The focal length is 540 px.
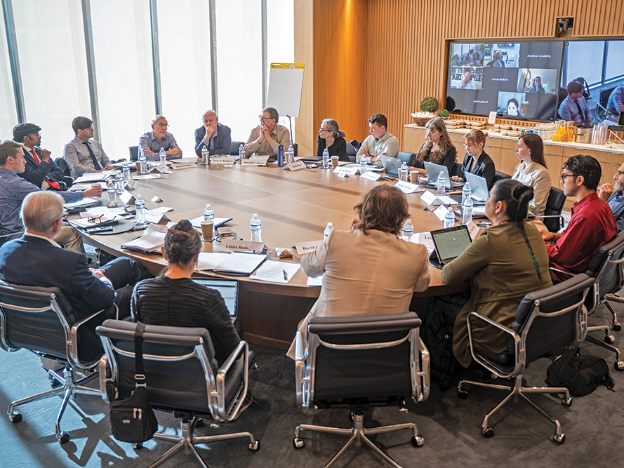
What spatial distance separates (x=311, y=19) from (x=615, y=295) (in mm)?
6540

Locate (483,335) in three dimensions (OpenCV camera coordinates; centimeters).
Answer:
(93, 54, 288)

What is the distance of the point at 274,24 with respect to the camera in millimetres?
9739

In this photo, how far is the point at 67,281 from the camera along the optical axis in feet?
8.93

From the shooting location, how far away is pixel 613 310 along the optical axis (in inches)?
172

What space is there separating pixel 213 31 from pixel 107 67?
6.46 feet

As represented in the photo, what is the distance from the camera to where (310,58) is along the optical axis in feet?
30.1

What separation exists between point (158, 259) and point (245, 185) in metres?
2.29

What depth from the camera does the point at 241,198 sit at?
4.99m

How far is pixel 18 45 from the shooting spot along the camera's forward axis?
718cm

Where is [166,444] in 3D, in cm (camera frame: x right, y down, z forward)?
(-78, 113, 287)

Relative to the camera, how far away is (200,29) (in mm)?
8857

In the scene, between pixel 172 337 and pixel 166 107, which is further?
pixel 166 107

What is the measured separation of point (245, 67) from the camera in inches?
377

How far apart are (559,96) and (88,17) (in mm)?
6682

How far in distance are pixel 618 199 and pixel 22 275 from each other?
4193mm

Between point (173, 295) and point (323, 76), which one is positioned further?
point (323, 76)

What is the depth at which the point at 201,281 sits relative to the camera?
2901mm

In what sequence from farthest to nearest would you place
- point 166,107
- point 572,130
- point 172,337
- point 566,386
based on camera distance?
point 166,107
point 572,130
point 566,386
point 172,337

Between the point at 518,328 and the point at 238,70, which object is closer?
the point at 518,328

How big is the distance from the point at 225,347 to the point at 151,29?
23.4 ft

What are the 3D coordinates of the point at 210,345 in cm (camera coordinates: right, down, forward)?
(-43, 47, 228)

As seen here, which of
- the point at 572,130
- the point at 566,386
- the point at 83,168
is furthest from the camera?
the point at 572,130
